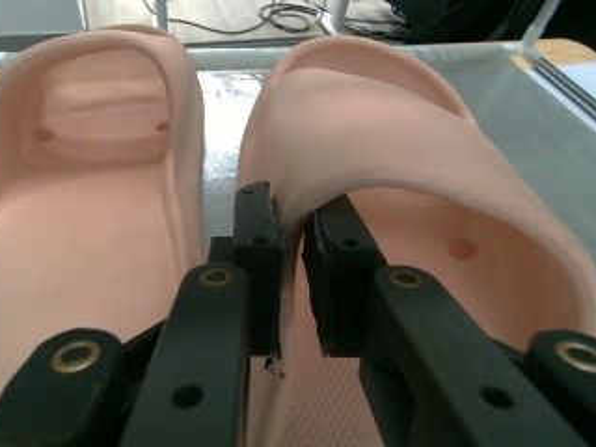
[INFO] the spot at [580, 164] distance from viewpoint (meters): 0.299
[INFO] range the spot at [51, 252] to the spot at [79, 133] (meters): 0.090
[INFO] the spot at [107, 198] ↔ the spot at [580, 164] distance (meters): 0.310
[INFO] the spot at [436, 328] camera range (meters): 0.065
[INFO] nearer to lens (the spot at [40, 222] / the spot at [446, 32]): spot at [40, 222]
